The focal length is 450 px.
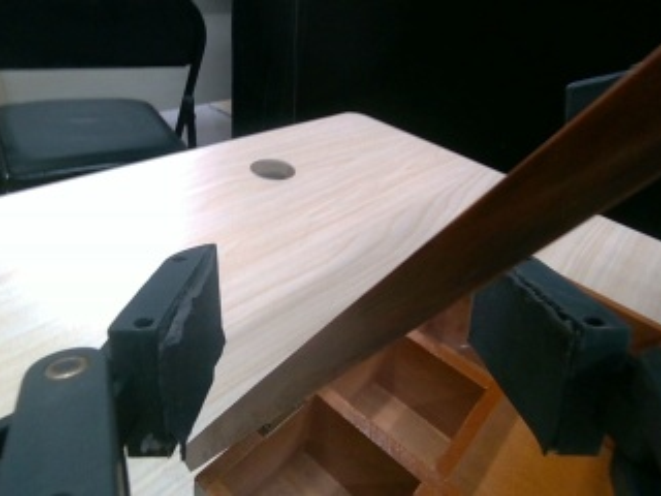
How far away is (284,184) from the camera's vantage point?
0.470 m

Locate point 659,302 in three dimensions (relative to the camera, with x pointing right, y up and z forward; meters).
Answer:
(0.286, -0.048, 0.405)

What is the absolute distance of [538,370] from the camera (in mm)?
75

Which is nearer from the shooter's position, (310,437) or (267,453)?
(267,453)

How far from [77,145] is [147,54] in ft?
0.866

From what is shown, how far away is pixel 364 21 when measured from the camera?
3.910 feet

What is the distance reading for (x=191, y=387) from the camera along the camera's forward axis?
75 millimetres

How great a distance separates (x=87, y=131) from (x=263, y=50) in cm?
65.4

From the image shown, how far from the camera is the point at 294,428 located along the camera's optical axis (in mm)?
203

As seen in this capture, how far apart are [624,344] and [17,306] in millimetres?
325

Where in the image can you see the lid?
(505, 218)

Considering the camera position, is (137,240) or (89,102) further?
(89,102)

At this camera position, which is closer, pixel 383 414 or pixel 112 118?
pixel 383 414

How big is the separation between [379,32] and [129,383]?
1.263 m

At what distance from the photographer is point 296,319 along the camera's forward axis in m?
0.314

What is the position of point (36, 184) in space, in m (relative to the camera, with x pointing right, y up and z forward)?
(-0.617, 0.132, 0.899)

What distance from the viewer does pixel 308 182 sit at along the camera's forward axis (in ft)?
1.579

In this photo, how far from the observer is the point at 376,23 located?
3.834ft
